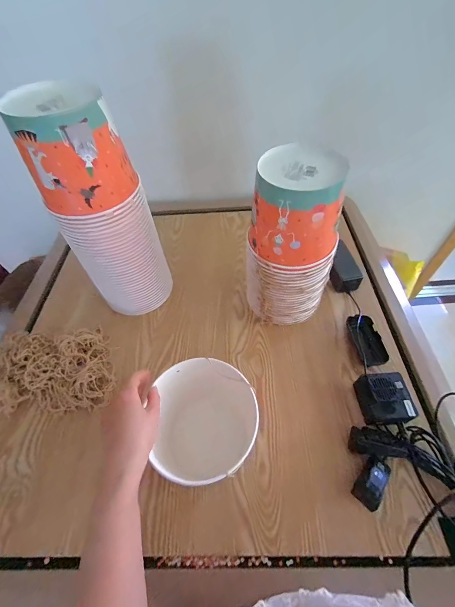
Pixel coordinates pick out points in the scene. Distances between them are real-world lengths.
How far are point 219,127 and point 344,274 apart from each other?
54.5 cm

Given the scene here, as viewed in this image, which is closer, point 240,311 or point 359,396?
point 359,396

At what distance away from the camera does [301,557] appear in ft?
1.289

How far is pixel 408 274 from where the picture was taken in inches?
39.07

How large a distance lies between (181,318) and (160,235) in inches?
11.32

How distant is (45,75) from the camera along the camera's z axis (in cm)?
65.9

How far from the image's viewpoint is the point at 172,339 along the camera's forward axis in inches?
23.41

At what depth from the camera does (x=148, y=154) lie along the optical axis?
2.691 feet

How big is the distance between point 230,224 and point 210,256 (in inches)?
5.86

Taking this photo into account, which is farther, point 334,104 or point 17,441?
point 334,104

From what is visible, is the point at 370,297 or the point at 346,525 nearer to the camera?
the point at 346,525

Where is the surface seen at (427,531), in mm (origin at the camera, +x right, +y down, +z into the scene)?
(285, 323, 390)

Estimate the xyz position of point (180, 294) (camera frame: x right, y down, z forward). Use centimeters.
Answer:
(-11.2, -2.1, 65.5)

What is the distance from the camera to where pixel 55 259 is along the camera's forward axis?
2.452 ft

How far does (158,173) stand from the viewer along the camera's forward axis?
0.849 metres

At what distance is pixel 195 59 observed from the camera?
705mm

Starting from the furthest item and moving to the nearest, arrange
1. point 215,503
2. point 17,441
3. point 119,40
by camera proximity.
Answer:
point 119,40 > point 17,441 > point 215,503

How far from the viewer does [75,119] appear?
0.343 metres

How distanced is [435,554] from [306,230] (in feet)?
1.581

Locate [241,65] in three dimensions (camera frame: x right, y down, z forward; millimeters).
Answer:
(34, -597, 688)

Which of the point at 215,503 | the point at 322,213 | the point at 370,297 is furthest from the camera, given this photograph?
the point at 370,297

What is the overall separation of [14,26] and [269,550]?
3.671ft

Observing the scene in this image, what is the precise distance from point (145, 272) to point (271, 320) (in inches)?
10.90
